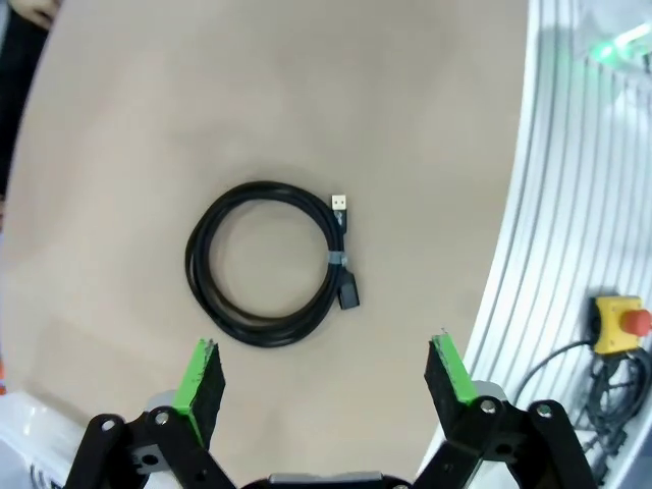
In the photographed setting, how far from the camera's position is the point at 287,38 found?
322mm

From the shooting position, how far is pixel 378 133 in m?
0.322

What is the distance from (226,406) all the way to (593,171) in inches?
23.01

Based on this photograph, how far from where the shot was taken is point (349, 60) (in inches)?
12.55

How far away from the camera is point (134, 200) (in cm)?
34.7

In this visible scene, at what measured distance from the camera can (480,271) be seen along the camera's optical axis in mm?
323

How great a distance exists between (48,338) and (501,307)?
24.09 inches

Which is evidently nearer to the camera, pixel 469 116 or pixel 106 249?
pixel 469 116

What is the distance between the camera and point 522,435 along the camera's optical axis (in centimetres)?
8.9

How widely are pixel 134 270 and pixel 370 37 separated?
13.20 inches

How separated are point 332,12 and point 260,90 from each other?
11.0 cm

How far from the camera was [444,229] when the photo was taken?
12.73 inches

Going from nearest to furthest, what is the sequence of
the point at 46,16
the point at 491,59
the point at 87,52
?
the point at 491,59 < the point at 87,52 < the point at 46,16

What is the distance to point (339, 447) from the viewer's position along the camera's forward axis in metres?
0.347

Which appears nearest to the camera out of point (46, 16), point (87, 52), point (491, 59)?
point (491, 59)

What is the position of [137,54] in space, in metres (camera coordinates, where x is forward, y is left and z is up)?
(0.336, 0.211, 0.220)

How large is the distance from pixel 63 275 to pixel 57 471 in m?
0.228

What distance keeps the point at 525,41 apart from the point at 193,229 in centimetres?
39.2

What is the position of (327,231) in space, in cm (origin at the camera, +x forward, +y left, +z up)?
(31.7, -0.2, 1.6)

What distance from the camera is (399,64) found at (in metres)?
0.315

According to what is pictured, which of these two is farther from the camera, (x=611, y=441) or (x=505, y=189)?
(x=611, y=441)

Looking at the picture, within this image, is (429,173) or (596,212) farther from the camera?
(596,212)

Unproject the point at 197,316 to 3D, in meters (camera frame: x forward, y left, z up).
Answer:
(0.349, 0.127, -0.065)
